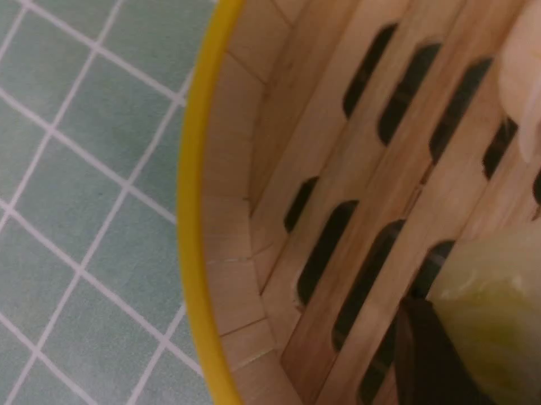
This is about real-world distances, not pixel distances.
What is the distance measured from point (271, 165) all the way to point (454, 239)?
0.059 meters

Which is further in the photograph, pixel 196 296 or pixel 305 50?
pixel 305 50

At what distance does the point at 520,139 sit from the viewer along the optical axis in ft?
0.457

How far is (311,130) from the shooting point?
161 mm

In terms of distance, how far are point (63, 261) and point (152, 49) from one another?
0.098 meters

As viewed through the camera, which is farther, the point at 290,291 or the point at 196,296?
the point at 290,291

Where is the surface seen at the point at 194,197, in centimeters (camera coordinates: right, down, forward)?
(-2.0, -0.1, 13.6)

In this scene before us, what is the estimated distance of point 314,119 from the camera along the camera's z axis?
0.528 ft

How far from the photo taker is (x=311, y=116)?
0.161 m

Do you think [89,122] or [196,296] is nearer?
[196,296]

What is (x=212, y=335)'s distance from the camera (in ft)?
0.430

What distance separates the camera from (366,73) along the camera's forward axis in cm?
15.8

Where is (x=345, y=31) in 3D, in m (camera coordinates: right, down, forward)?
(0.023, -0.053, 0.160)

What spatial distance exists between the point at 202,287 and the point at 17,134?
154mm

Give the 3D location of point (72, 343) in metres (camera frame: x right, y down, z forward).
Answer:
(-0.083, 0.060, 0.216)

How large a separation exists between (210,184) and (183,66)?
3.43 inches

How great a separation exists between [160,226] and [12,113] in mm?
97

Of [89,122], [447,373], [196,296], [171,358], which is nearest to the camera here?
[447,373]

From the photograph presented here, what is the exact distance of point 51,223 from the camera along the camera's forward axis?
0.741ft

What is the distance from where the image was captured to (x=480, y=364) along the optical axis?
112mm

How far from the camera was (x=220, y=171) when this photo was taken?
0.483 feet

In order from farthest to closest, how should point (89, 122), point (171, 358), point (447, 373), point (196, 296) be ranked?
point (89, 122) > point (171, 358) > point (196, 296) > point (447, 373)

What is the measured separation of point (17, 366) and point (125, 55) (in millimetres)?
144
